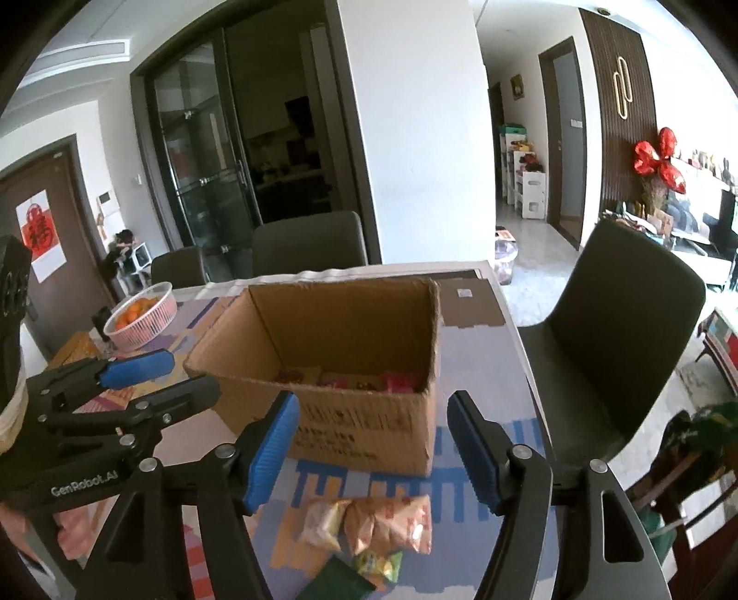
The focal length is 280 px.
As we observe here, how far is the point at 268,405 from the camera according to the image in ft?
0.71

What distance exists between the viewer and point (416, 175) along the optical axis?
119.2 cm

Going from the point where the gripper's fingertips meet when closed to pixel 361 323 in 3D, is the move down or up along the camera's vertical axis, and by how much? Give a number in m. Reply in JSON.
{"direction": "up", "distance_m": 0.030}

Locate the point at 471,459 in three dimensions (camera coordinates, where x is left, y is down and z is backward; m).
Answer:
(-0.033, 0.048, -0.083)

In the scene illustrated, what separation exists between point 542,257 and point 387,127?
71.03 inches

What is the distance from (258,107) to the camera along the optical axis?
2.70m

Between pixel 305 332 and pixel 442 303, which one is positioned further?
pixel 442 303

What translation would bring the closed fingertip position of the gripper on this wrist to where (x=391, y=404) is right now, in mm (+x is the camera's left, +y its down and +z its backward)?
(-11, 18, -47)

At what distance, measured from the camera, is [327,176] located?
4.978 ft

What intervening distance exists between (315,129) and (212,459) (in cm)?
172.3

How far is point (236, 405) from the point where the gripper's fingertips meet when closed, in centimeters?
17.1

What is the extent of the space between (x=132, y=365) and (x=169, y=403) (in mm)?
67

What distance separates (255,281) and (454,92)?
1134mm

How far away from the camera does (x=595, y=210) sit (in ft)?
5.56

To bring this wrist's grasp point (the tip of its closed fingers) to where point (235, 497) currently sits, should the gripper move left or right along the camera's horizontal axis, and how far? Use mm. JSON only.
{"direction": "left", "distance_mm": 38}

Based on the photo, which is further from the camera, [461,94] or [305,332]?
[461,94]

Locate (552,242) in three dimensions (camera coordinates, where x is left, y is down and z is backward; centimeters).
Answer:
(-181.7, -76.8, -240.0)

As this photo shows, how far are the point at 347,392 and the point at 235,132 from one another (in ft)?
5.64

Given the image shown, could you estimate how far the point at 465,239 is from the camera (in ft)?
4.40

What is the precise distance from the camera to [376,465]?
25.0cm

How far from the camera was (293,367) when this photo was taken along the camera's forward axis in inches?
15.97

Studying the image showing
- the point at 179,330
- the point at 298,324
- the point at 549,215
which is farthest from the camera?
the point at 549,215

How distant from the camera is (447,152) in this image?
1.10 metres

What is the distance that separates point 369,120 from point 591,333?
1195 mm

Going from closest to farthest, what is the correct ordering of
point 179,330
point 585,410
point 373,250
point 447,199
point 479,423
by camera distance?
point 479,423 → point 585,410 → point 179,330 → point 447,199 → point 373,250

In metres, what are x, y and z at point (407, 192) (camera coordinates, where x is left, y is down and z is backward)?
(-0.163, -0.594, -1.250)

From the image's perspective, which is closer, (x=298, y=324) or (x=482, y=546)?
(x=482, y=546)
